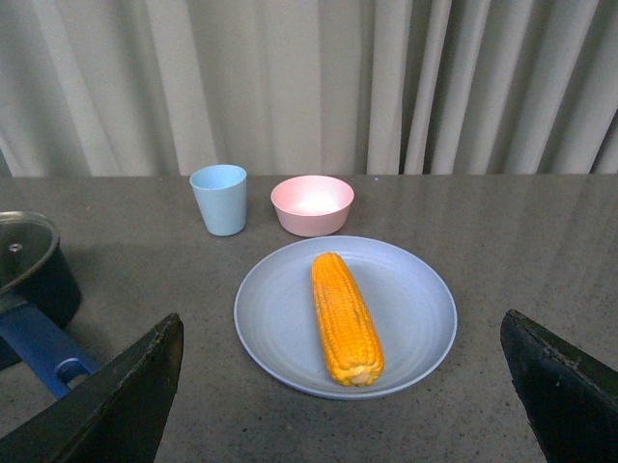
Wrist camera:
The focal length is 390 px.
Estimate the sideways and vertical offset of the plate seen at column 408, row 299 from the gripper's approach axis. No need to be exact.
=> Right: 10 cm / down: 20 cm
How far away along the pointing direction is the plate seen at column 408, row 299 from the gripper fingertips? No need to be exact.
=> Roughly 25 cm
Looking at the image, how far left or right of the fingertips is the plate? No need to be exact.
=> Right: 10 cm
